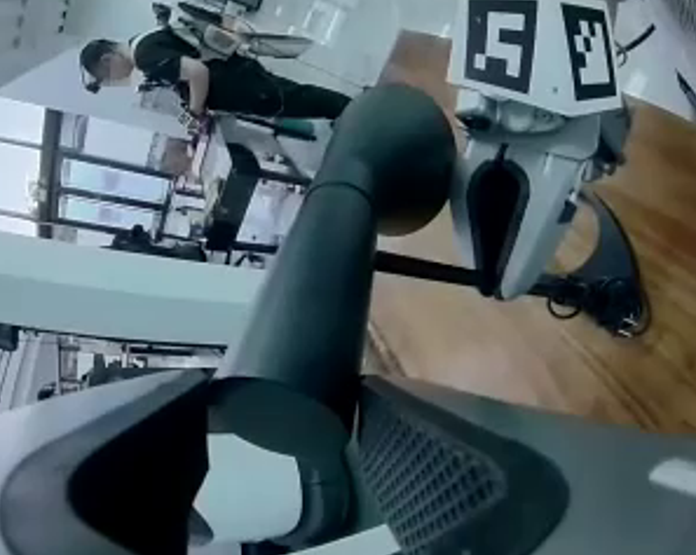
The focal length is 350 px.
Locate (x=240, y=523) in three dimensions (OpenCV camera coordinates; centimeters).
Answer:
(-35.4, 92.3, 117.8)

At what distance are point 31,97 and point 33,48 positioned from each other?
5.652ft

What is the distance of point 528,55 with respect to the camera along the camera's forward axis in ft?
0.53

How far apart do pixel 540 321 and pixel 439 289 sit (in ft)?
0.68

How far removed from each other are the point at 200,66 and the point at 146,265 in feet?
3.07

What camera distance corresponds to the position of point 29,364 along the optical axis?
5.14 meters

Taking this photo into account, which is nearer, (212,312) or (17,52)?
(212,312)

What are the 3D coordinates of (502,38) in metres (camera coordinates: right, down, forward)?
(0.094, -0.130, 0.169)

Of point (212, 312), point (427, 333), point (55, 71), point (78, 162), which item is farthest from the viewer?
point (78, 162)

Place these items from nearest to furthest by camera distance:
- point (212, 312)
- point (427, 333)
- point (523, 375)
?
1. point (523, 375)
2. point (427, 333)
3. point (212, 312)

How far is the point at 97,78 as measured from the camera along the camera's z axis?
129.0 centimetres

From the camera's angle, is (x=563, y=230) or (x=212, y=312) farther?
(x=212, y=312)

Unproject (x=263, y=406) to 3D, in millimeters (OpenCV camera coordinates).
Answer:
(-26, 42, 112)

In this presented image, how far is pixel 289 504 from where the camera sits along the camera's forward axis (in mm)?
1278

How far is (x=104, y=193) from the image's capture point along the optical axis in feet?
18.63

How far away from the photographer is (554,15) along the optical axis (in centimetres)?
14.0

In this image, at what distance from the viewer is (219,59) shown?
4.554 ft

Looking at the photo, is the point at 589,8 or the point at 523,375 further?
the point at 523,375

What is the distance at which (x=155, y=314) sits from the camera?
1091 millimetres

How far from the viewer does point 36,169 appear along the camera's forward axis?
15.645 feet

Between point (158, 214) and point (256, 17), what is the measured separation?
441.5cm

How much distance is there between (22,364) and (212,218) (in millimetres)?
6653

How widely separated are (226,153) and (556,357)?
1588mm
